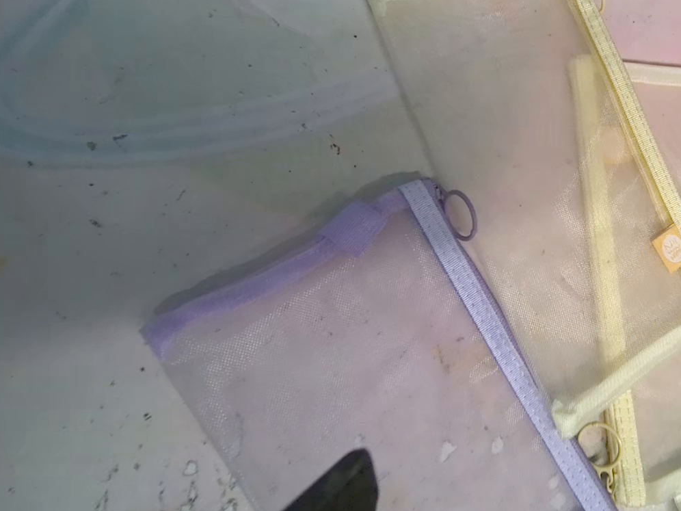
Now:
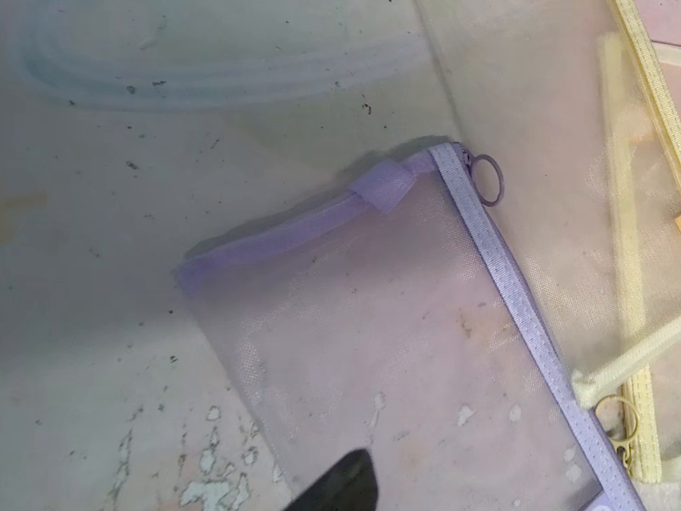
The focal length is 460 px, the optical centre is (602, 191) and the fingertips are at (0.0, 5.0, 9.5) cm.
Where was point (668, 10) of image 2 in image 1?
[641, 27]
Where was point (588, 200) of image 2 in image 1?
[563, 226]
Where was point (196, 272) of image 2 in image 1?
[166, 328]
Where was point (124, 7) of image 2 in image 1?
[80, 61]
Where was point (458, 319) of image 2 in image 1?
[436, 356]
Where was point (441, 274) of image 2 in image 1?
[417, 312]
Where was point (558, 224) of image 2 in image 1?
[534, 253]
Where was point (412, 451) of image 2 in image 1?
[394, 491]
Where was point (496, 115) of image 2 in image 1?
[467, 146]
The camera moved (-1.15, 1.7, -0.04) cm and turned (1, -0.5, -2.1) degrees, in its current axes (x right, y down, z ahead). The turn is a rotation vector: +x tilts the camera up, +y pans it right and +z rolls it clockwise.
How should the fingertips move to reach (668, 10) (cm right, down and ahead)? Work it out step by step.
In image 1: (641, 27)
Lens distortion: small
Corrected for the turn = (641, 27) rotated by (-1, 0.5, 2.1) degrees = (651, 37)
Parallax in y = 37 - 10 = 27 px
Pixels from centre = 37 - 191 = -154 px
Depth = (focal length · move down - pixels from centre · move ahead) / parallax = (460 · 1.7 - (-154) · (-0.04)) / 27 = (782 - 6.16) / 27 = 775.84 / 27 = 28.7 cm
Right of the camera ≈ 4.1 cm
Down from the camera ≈ -10.6 cm
Offset = (right, down, depth) - fingertips = (4.1, -10.6, 28.7) - (0.0, 5.0, 9.5) = (4.1, -15.6, 19.2) cm
Is that point where the fingertips would close? no
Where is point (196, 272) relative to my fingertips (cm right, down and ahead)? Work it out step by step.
In image 1: (166, 328)
Lens distortion: small, but non-square pixels can throw off triangulation
Depth by eye ≈ 18.2 cm
Right of the camera ≈ -16.1 cm
Down from the camera ≈ 2.9 cm
Offset = (right, down, depth) - fingertips = (-16.1, 2.9, 18.2) - (0.0, 5.0, 9.5) = (-16.1, -2.1, 8.7) cm
Is that point where the fingertips would close? no
